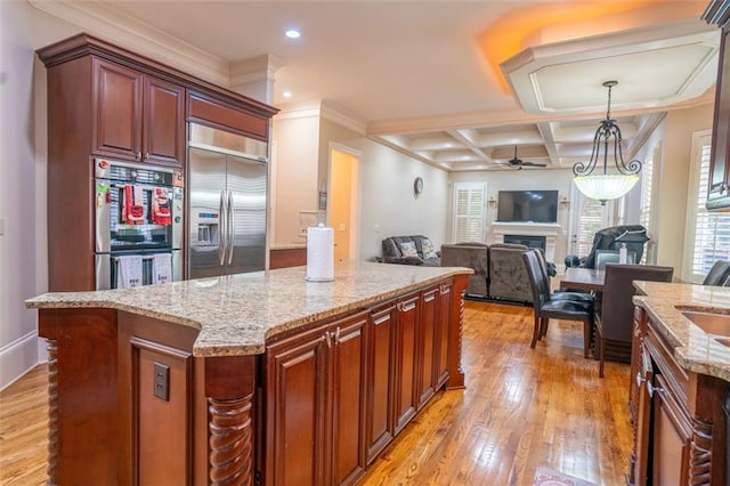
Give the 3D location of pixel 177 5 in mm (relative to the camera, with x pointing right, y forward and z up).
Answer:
(-1523, 3197, 1930)

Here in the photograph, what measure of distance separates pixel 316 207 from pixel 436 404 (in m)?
3.66

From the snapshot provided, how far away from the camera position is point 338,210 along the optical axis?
7812 mm

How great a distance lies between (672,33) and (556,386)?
2803mm

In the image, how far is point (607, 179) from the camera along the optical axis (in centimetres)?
455

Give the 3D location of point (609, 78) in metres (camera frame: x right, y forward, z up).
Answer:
(2.30, 3.70, 1.55)

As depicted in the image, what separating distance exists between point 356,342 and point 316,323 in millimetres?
334

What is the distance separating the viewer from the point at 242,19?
340 cm

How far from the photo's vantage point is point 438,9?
124 inches

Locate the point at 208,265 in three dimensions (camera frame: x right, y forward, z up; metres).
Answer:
(-1.46, 3.67, -0.21)

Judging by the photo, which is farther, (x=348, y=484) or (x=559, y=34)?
(x=559, y=34)

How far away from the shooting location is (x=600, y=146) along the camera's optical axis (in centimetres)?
829

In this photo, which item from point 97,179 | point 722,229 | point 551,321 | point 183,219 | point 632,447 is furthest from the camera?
point 551,321

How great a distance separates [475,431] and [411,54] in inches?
136

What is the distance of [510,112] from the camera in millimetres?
5781

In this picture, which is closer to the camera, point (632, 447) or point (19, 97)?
point (632, 447)

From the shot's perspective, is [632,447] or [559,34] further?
[559,34]

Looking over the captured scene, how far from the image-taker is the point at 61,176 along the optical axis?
9.80 feet

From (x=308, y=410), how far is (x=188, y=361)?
0.47 metres

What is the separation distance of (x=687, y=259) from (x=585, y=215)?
219 inches

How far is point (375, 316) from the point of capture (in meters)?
1.92

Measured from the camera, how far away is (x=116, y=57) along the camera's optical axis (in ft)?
9.54

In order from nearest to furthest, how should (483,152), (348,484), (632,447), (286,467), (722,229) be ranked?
(286,467)
(348,484)
(632,447)
(722,229)
(483,152)
